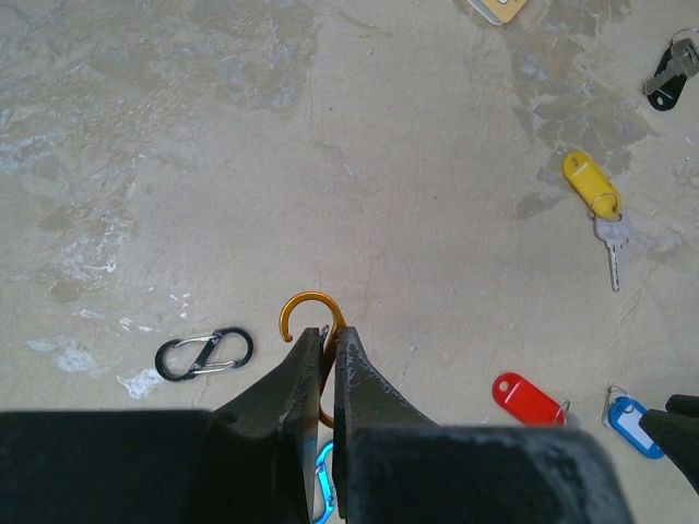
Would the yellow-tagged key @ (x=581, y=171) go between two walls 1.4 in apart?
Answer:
Yes
